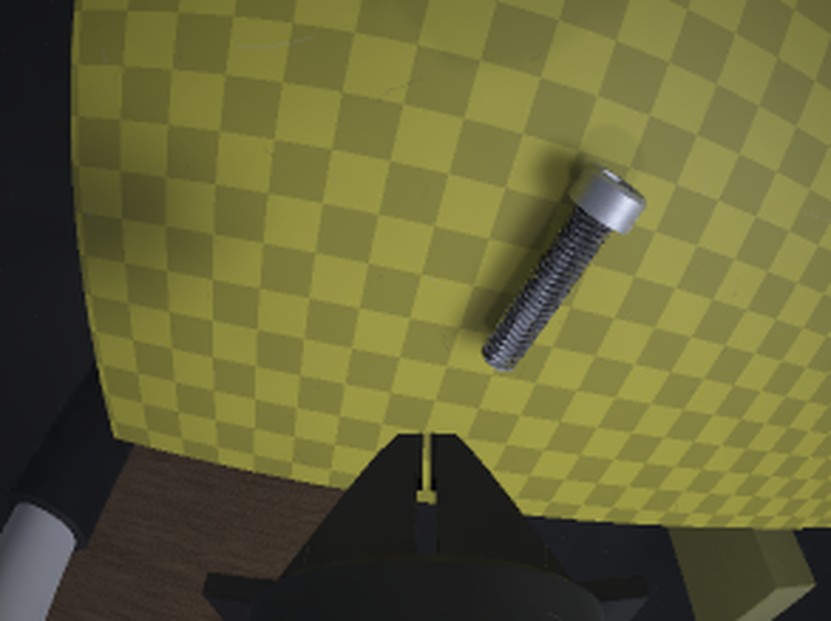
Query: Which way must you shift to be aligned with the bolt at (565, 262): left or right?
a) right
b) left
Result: a
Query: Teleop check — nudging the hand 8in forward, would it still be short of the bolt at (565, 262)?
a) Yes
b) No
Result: b
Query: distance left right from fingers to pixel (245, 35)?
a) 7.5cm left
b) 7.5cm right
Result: a
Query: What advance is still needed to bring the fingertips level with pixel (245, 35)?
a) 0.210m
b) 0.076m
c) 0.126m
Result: c
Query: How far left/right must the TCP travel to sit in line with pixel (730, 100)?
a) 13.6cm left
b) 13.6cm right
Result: b
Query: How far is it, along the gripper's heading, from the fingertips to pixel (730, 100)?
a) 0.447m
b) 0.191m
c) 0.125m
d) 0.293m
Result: c
